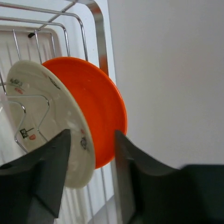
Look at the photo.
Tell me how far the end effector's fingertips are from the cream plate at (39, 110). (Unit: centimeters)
7.9
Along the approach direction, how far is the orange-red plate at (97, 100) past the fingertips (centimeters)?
6.6
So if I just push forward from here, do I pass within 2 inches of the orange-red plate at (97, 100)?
yes
